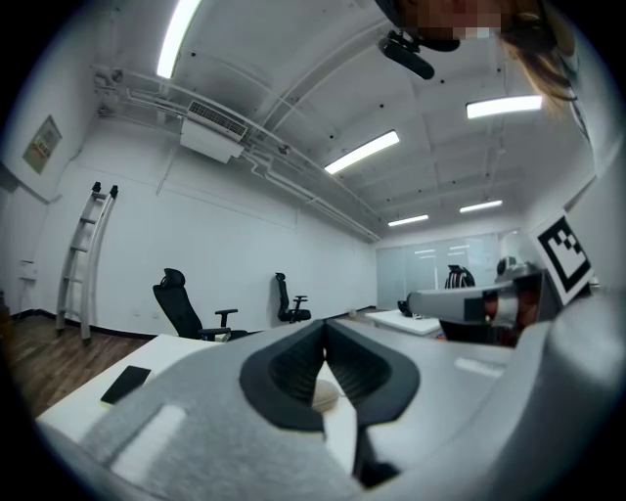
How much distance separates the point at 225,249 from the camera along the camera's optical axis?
2001 millimetres

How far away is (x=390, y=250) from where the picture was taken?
193.70 inches

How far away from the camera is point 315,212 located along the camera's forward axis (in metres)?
3.53

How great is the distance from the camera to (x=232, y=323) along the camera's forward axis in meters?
1.89

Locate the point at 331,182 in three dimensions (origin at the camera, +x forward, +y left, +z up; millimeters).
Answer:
(3311, -270, 1568)

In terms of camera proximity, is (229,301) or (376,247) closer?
(229,301)

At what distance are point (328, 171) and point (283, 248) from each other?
5.172 feet

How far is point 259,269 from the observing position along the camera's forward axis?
2.36 meters

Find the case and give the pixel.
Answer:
(326, 395)

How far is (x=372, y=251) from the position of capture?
5414 mm

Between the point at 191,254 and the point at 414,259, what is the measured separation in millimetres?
5497

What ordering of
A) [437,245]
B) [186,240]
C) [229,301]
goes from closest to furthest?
[186,240], [229,301], [437,245]

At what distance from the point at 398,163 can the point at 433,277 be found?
3.37 metres

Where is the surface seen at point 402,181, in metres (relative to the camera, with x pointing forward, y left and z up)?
(3.365, -2.163, 1.755)

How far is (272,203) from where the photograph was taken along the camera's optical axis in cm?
269.8

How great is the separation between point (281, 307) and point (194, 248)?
1.58m

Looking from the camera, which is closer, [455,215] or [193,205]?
[193,205]

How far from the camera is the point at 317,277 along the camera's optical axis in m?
3.27
